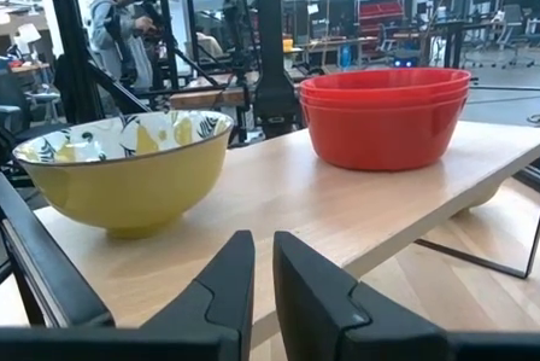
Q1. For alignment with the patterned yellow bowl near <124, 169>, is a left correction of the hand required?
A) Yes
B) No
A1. A

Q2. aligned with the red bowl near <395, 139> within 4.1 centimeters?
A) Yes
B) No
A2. B

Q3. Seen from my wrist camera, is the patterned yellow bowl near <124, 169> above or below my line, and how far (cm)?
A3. 0.6 centimeters up

